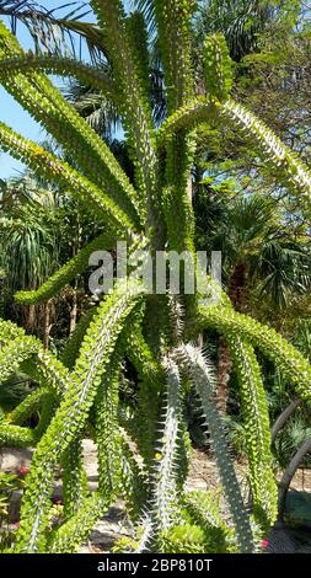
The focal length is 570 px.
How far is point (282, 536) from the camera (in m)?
4.336
